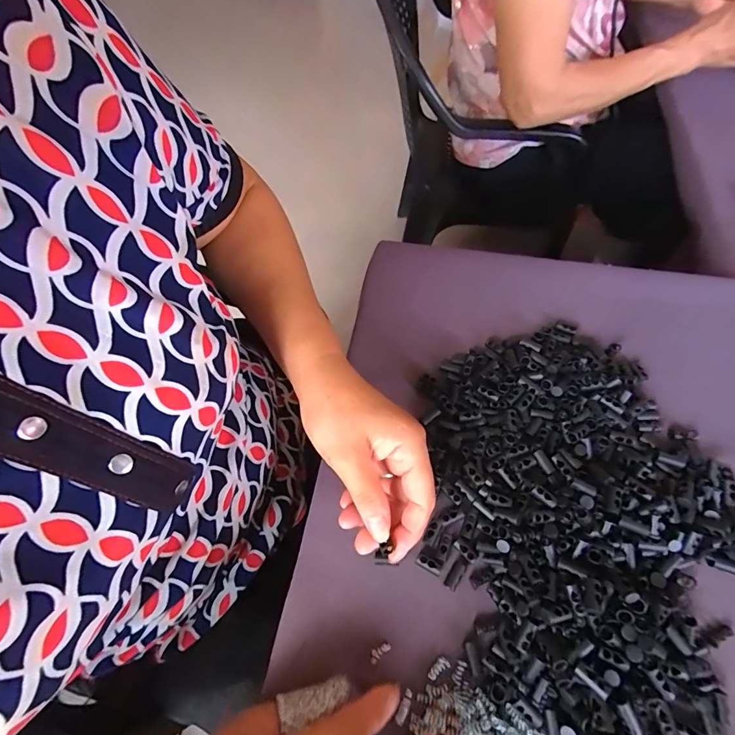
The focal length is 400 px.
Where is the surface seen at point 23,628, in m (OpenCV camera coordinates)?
(-0.148, 0.112, 0.173)

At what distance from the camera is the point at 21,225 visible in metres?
0.163

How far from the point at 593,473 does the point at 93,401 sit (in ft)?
1.062

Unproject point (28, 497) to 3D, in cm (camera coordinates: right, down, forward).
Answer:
(-15.4, 5.9, 18.1)

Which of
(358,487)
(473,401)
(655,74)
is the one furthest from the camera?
(655,74)

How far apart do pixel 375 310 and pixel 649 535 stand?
265 mm

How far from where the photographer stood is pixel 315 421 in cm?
26.2

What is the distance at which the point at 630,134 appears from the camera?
55.8 cm

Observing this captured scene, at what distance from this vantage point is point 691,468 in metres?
0.297

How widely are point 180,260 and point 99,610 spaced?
0.623ft

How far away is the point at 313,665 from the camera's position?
259 millimetres

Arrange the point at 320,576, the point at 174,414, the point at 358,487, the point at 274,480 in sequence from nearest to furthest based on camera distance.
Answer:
the point at 174,414
the point at 358,487
the point at 320,576
the point at 274,480

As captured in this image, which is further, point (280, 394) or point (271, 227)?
point (280, 394)

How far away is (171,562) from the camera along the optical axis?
268mm

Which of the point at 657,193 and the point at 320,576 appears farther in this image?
the point at 657,193

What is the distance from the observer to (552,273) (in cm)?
39.1

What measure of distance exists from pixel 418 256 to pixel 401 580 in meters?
0.297

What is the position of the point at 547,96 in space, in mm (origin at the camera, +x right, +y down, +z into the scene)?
(229, -345, 496)

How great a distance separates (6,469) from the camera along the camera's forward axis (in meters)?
0.171

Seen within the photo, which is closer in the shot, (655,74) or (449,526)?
(449,526)

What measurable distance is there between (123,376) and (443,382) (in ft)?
0.783

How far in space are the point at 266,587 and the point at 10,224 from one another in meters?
0.342

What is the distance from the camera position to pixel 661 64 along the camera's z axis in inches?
20.69
